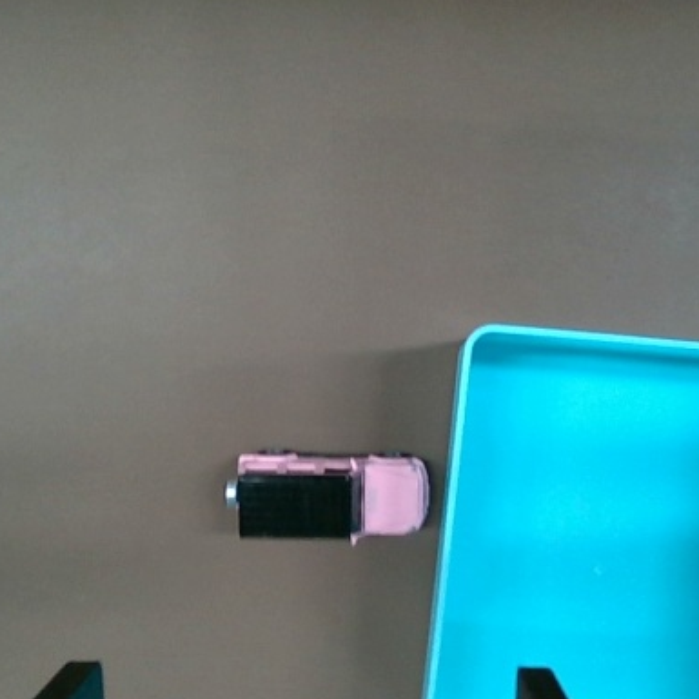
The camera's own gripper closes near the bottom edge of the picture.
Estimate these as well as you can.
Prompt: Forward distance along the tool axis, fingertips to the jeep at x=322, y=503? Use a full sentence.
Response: To be level with the jeep at x=322, y=503, the gripper must still advance 11.0 in.

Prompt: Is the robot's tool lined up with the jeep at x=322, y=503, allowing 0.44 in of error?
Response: nope

